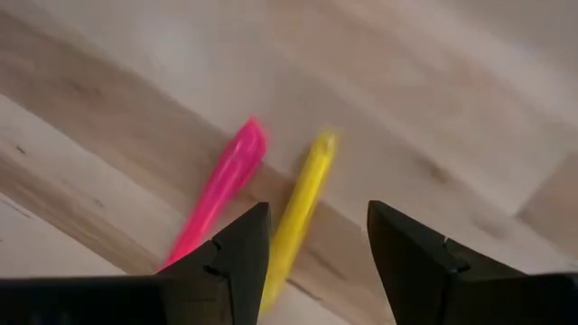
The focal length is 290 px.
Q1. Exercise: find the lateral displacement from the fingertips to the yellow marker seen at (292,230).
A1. 0.011 m left

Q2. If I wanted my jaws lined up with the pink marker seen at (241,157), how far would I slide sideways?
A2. 0.034 m left

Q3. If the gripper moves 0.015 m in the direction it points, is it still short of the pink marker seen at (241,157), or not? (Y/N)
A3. Y

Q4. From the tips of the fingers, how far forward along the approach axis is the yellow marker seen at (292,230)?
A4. 0.017 m

